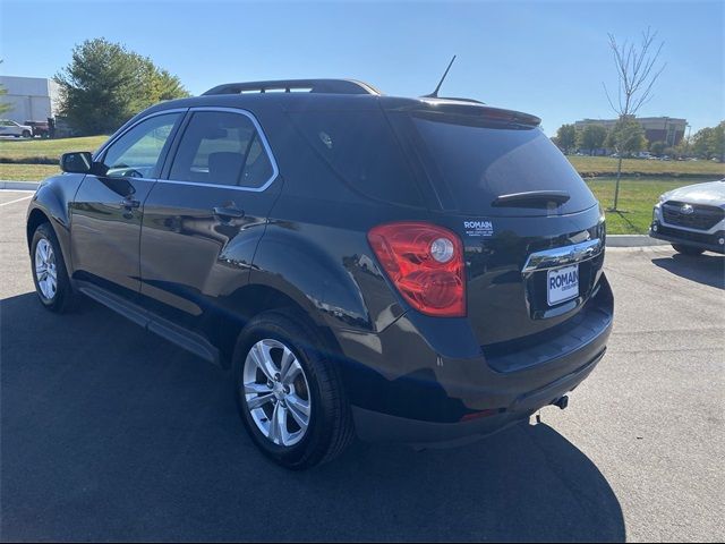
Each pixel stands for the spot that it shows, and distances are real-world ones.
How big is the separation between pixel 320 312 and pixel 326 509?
0.89 metres

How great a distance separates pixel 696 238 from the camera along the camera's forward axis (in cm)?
802

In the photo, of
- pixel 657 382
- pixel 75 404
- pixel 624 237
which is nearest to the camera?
pixel 75 404

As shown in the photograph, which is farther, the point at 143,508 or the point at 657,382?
the point at 657,382

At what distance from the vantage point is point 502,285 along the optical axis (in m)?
2.41

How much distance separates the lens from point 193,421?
319 cm

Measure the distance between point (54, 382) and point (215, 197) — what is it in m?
1.69

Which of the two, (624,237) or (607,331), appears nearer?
(607,331)

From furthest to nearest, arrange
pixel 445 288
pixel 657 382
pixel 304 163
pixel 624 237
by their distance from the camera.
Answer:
pixel 624 237
pixel 657 382
pixel 304 163
pixel 445 288

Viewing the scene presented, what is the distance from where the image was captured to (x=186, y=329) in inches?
132

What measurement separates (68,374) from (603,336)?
3.32m

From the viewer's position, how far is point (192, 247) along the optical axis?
315 centimetres

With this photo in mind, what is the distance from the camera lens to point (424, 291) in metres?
2.26

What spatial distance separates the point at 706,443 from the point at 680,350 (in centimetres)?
169

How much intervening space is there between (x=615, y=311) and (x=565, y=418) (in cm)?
267

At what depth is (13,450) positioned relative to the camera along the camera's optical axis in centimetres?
281

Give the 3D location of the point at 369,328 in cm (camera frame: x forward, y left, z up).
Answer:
(234, -3, -24)

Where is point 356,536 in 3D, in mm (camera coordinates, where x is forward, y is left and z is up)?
(2355, 26, -1124)

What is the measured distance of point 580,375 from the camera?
9.05 ft

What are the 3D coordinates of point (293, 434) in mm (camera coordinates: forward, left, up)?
(2768, 342, -811)

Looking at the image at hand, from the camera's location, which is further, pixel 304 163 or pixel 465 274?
pixel 304 163

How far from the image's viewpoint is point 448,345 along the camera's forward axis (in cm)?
223

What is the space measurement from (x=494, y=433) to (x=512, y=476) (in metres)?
0.54
